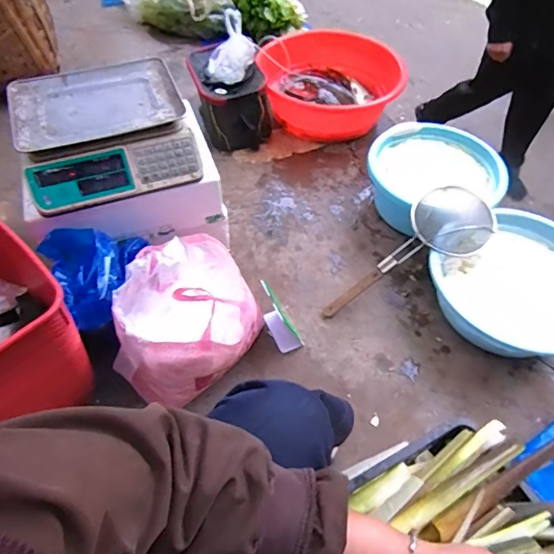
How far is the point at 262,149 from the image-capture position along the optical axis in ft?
4.679

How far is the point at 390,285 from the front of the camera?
112.4 cm

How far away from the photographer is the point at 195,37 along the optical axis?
1791mm

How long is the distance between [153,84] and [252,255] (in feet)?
1.510

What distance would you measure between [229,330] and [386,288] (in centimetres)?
48.9

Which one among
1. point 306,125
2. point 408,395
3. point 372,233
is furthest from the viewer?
point 306,125

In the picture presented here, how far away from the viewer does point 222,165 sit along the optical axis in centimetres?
137.7

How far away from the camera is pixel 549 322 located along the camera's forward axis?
938 millimetres

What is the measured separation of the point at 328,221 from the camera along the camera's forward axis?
124.9 cm

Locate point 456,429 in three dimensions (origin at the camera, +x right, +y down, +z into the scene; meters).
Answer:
(0.314, 0.267, 0.787)

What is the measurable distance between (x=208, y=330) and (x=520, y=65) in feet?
5.923

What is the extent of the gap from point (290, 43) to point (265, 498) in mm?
1524

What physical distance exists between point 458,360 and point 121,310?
0.727 m

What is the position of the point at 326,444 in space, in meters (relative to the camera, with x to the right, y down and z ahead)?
(0.050, 0.169, 0.454)

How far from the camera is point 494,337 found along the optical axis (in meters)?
0.965

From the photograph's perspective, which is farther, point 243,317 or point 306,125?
point 306,125

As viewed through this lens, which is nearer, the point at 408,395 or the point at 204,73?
the point at 408,395

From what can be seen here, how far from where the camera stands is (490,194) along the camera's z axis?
1.098m

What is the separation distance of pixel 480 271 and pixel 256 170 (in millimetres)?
703

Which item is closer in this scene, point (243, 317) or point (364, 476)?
point (364, 476)

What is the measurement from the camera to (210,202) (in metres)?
1.003

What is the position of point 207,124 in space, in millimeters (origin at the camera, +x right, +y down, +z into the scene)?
(-208, -459, 1353)

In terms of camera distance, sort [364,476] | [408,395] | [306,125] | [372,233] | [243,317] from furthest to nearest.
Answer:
[306,125] > [372,233] > [408,395] > [243,317] > [364,476]
